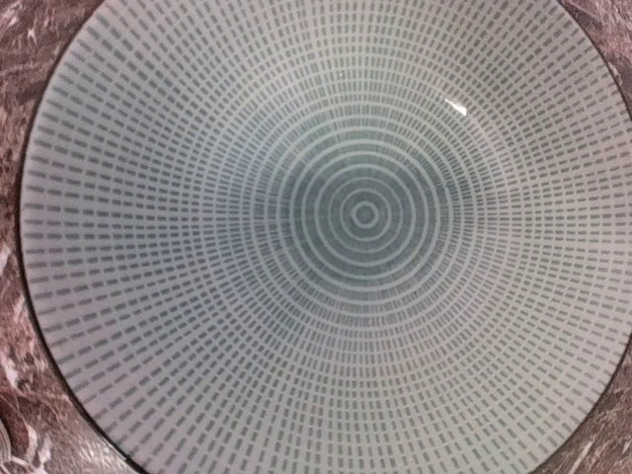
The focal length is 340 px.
**Question:** How long would a straight line from the surface at <25, 312> to the surface at <95, 449> be, in mm? A rough figure will do. Just the number.
**Answer:** 57

**Question:** How long would a straight line from the surface at <70, 434> to the surface at <33, 373> be, in mm? A rough figure will do. Just the number.
**Answer:** 27

**Question:** is the camera less than 70 mm away from the surface at <25, 312>
Reply YES or NO.
**Answer:** NO

**Question:** Where along the depth axis is the surface at <70, 434>, counting from the camera, in mm? A rough figure will do. Just the number.
**Answer:** 92

**Question:** Need depth of the surface at <95, 449> from the camera. Use mm. A rough figure will do. Just the number.
**Answer:** 93

**Question:** What's the camera's distance to the surface at <33, 373>, in mm? A rough figure will do. Just the number.
**Answer:** 92

**Question:** How far does the camera sit from the surface at <35, 59>, in mm? A rough figure will do. Just the number.
**Answer:** 95

